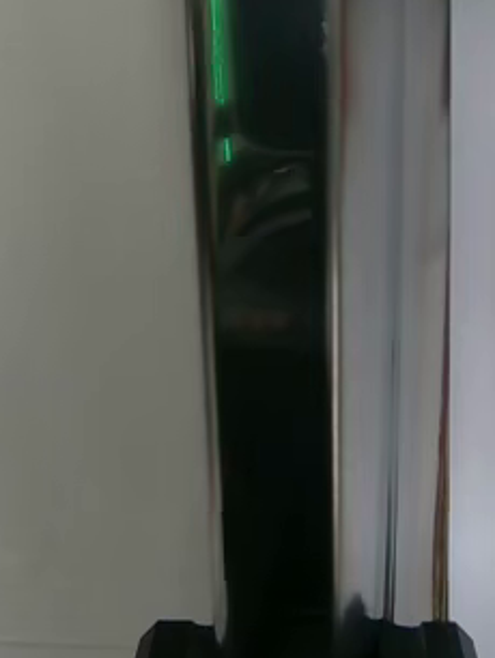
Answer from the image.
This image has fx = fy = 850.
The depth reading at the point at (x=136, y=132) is 9.9 cm.
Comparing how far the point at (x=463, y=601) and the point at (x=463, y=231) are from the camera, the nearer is the point at (x=463, y=231).
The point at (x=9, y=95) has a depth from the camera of 10.0 cm.
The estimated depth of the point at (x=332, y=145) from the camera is 6.5 cm.
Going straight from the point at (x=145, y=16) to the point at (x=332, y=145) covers 3.9 cm.
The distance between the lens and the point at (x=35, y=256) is 10.7 cm.
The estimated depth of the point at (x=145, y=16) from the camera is 9.3 cm.
